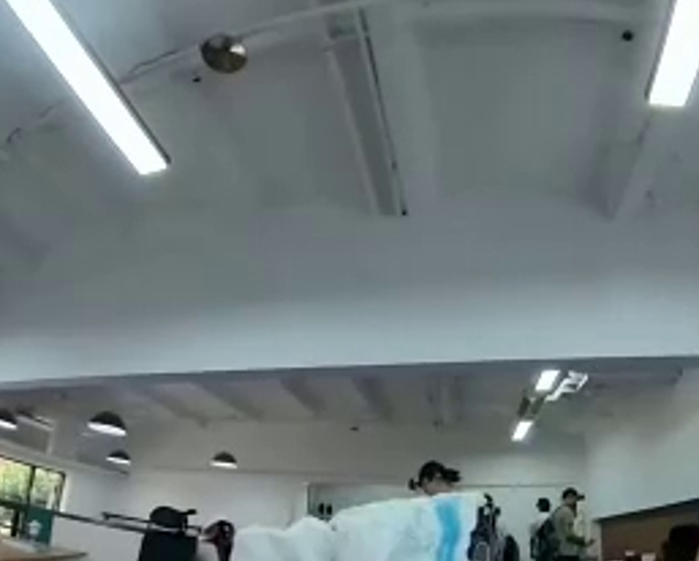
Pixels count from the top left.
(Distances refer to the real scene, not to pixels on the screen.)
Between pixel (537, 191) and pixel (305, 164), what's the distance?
The distance separating pixel (537, 191) and pixel (305, 164) is roughly 5.8 feet.
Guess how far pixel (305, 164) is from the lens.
The depth of pixel (305, 164) is 10.4 feet.
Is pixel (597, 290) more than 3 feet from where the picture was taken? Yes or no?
yes
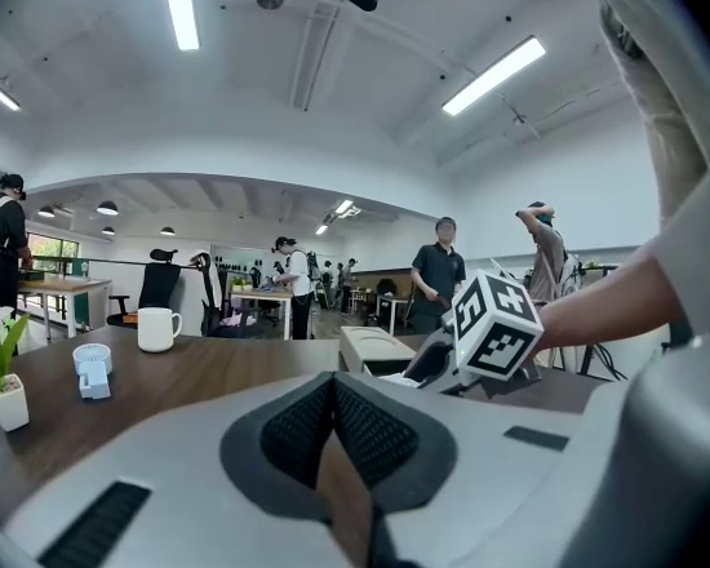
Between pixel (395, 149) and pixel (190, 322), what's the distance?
The distance separating pixel (395, 149) and pixel (190, 322) is roughly 12.5 feet.
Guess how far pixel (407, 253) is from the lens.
The depth of pixel (407, 253) is 15.5 feet.
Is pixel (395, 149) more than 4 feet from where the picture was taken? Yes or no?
yes
